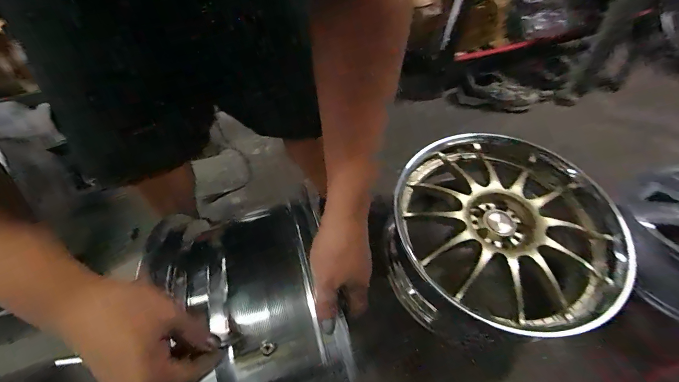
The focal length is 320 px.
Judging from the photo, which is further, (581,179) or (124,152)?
(581,179)

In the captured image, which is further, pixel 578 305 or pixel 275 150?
pixel 275 150

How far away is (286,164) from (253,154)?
0.126 metres

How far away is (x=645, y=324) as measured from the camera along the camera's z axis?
0.861 meters

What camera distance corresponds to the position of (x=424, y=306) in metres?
0.832

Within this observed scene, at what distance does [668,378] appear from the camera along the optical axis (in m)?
0.784

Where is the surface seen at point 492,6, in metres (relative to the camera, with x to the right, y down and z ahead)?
(0.551, -0.669, 1.161)

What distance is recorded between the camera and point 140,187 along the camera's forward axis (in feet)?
2.149

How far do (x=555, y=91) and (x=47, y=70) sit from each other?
5.154 ft

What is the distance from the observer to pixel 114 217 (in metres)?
0.606

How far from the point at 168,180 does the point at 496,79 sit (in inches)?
49.29

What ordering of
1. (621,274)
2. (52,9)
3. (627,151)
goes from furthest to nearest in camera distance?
(627,151)
(621,274)
(52,9)

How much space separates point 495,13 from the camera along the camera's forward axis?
1.178 meters

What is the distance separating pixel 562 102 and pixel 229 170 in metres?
1.311

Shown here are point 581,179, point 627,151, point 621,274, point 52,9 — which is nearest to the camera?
point 52,9

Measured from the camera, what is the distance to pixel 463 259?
76.0 centimetres

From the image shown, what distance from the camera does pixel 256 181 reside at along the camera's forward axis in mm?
1115

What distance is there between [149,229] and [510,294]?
767mm

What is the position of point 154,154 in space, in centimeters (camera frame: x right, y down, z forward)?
(-39.4, -7.9, 66.3)

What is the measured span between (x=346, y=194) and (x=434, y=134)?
4.222ft

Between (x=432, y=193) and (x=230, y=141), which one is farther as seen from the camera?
(x=230, y=141)

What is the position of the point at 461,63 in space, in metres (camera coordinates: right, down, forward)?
(0.508, -0.535, 1.347)

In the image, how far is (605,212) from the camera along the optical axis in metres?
0.784
